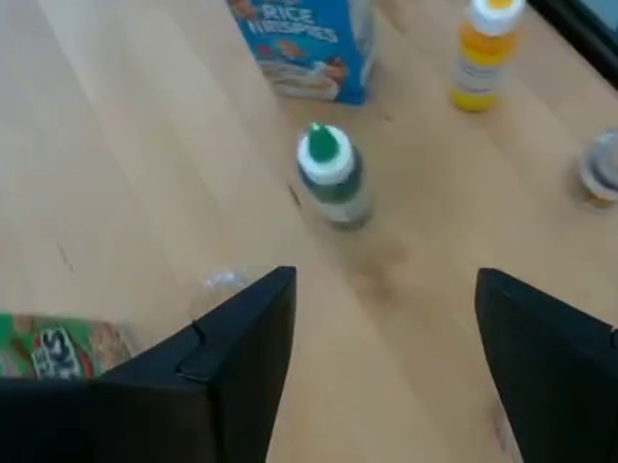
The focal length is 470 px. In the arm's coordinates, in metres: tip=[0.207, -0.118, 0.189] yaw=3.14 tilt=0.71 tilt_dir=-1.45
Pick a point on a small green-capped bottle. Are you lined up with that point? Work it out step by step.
Small green-capped bottle: pixel (334, 179)
Spot straight below the gripper: (392, 346)
Gap right in the picture ≈ -0.025 m
Gap up in the picture ≈ 0.074 m
Picture right, in the arm's axes = (cos(yaw), sin(yaw)) = (cos(3.14), sin(3.14)) = (-1.000, 0.002)
Picture up, in the arm's axes = (-sin(yaw), cos(yaw)) = (-0.002, -1.000)
Move = gap right × picture right + gap up × picture up = -0.025 × (-1.000, 0.002) + 0.074 × (-0.002, -1.000) = (0.025, -0.074) m
Goal = tip + move = (0.207, -0.118) + (0.025, -0.074) = (0.232, -0.192) m
Distance to move = √(0.025² + (-0.074)²) = 0.078 m
Lined up (within 0.02 m)? 0.078 ≥ 0.02, so no
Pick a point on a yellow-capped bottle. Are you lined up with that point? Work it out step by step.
Yellow-capped bottle: pixel (483, 15)
Spot straight below the gripper: (392, 346)
Gap right in the picture ≈ 0.057 m
Gap up in the picture ≈ 0.164 m
Picture right, in the arm's axes = (cos(yaw), sin(yaw)) = (cos(3.14), sin(3.14)) = (-1.000, 0.002)
Picture up, in the arm's axes = (-sin(yaw), cos(yaw)) = (-0.002, -1.000)
Move = gap right × picture right + gap up × picture up = 0.057 × (-1.000, 0.002) + 0.164 × (-0.002, -1.000) = (-0.057, -0.164) m
Goal = tip + move = (0.207, -0.118) + (-0.057, -0.164) = (0.150, -0.282) m
Distance to move = √((-0.057)² + (-0.164)²) = 0.174 m
Lined up (within 0.02 m)? 0.174 ≥ 0.02, so no
